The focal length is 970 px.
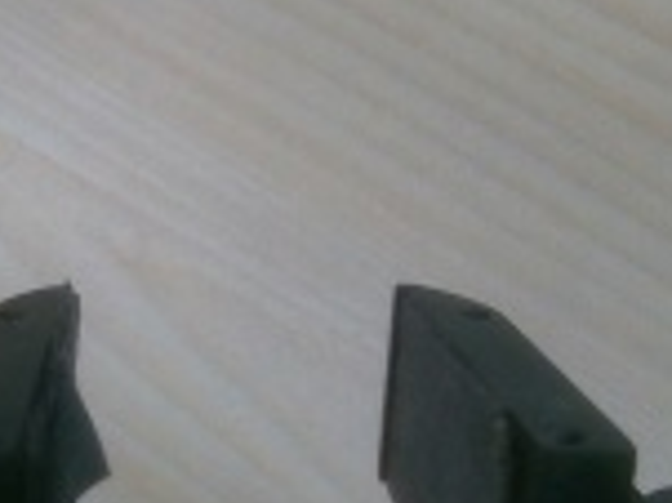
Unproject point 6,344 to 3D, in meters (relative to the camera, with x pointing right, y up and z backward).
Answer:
(-0.031, -0.009, -0.087)

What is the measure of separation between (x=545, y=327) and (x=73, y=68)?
0.327 feet

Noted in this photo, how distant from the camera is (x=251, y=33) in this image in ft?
0.627

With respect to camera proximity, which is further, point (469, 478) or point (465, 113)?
point (465, 113)

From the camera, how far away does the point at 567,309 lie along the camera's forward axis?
0.178 m

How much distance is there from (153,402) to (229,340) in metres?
0.017

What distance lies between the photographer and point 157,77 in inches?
7.33

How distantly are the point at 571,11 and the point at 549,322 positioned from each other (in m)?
0.062

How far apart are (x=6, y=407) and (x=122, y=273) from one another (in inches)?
3.90

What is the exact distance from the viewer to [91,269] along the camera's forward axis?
0.565 feet

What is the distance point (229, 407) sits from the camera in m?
0.166

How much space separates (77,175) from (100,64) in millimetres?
24

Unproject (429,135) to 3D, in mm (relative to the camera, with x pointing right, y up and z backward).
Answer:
(16, 21, -187)

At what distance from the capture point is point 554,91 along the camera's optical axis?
19.2cm

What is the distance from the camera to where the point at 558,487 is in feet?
0.250

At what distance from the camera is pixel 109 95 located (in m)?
0.184

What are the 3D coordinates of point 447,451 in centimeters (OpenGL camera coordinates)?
(1.0, -1.8, -9.1)

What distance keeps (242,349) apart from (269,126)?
43mm

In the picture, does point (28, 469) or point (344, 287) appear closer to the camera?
point (28, 469)

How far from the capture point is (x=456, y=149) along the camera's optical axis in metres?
0.187
